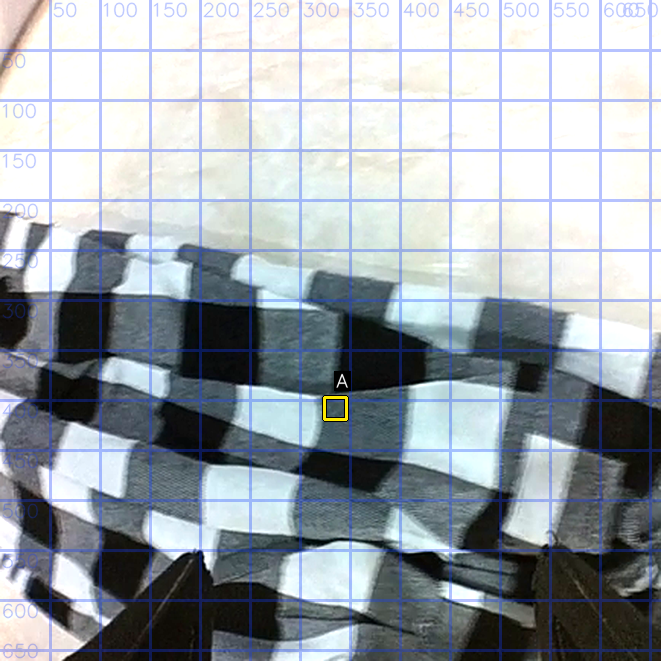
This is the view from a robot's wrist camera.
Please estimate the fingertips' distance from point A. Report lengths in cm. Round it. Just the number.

13

